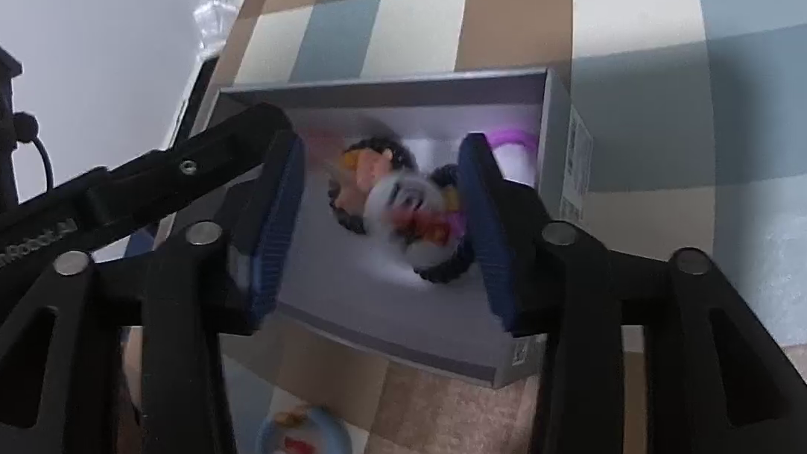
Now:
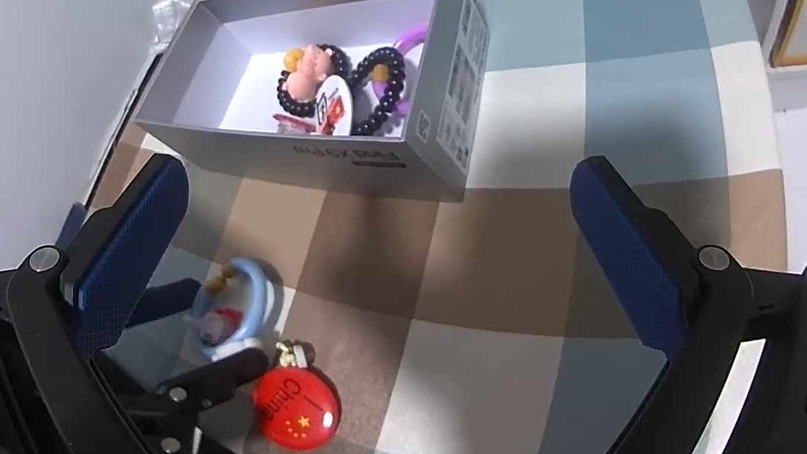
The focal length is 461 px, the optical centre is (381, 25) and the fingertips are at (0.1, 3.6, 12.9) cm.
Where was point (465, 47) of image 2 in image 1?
[570, 190]
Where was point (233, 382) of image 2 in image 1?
out of view
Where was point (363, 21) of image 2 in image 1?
[434, 120]
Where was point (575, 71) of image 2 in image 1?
[703, 197]
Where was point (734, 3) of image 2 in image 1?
out of view
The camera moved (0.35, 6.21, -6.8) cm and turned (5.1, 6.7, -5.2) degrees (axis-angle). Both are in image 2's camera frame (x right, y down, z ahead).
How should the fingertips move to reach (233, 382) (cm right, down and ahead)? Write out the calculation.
Same point in image 1: out of view, so can't triangulate
Depth ≈ 14.2 cm
Right of the camera ≈ -6.2 cm
Down from the camera ≈ 14.9 cm
From the fingertips = (right, down, depth) - fingertips = (-6.2, 14.9, 14.2) - (0.1, 3.6, 12.9) = (-6.3, 11.3, 1.3) cm
Would closing now pinch that exact spot? no
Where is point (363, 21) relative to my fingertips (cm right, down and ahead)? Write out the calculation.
Same point in image 1: (434, 120)
Lens distortion: small
Without the rotation = (434, 120) rotated by (-5.1, -6.7, 5.2) degrees = (370, 165)
Disparity in y = 165 - 21 = 144 px
Pixels from centre = 165 - 25 = 140 px
Depth = (focal length × move down - pixels from centre × move ahead) / disparity = (461 × 6.21 - 140 × (-6.8)) / 144 = (2862.81 - (-952)) / 144 = 3814.81 / 144 = 26.5 cm
Right of the camera = (x - centre x) × depth / focal length = (363 - 381) × 26.5 / 461 = -1.0 cm
Down from the camera = (y - centre y) × depth / focal length = (21 - 25) × 26.5 / 461 = -0.2 cm
From the fingertips = (right, down, depth) - fingertips = (-1.0, -0.2, 26.5) - (0.1, 3.6, 12.9) = (-1.1, -3.8, 13.6) cm
Would closing now pinch that exact spot? no
